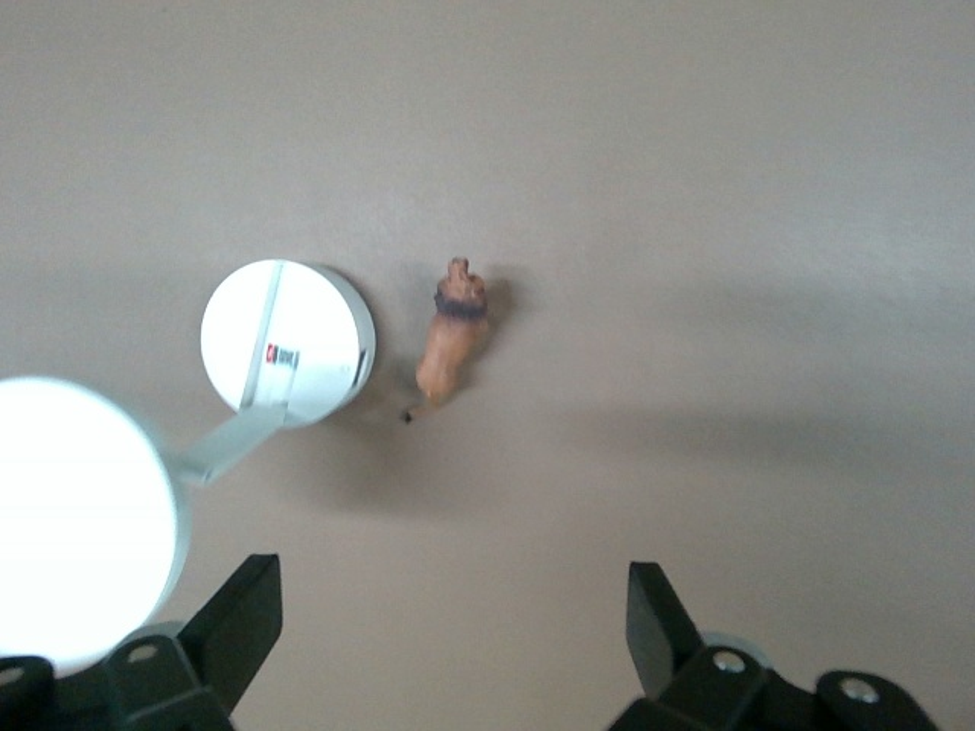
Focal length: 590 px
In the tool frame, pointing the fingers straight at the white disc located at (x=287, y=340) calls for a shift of 5.3 in left and 2.4 in up.
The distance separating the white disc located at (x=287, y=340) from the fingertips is 11.8 in.
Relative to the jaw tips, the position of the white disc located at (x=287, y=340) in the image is higher.
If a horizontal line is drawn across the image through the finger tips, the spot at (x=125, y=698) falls below it.
